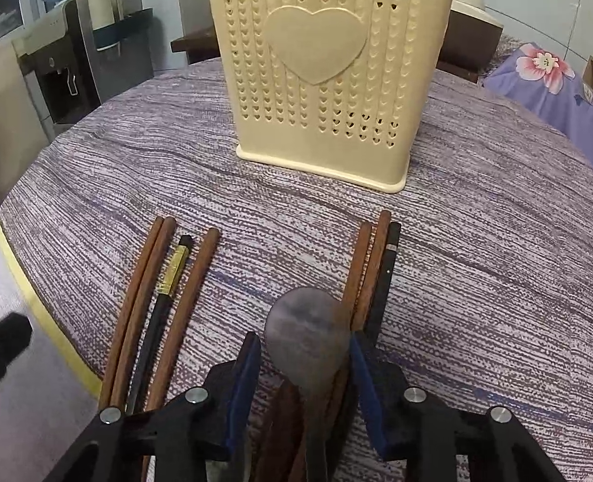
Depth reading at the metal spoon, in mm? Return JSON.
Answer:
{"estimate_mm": 121}
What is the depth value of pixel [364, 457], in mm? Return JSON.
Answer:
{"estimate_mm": 98}
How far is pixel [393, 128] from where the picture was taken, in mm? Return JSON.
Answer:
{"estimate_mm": 164}
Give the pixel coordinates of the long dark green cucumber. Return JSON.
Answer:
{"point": null}
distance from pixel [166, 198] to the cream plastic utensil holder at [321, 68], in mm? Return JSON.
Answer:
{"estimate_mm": 137}
